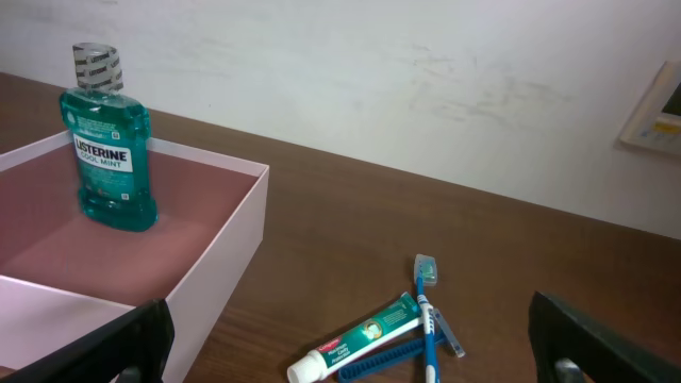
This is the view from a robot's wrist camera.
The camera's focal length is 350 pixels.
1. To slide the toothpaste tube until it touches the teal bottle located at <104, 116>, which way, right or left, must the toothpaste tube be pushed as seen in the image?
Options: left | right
left
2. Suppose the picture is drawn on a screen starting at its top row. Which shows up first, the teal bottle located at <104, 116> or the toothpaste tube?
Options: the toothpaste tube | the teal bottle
the teal bottle
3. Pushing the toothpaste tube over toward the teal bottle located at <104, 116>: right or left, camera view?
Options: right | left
left
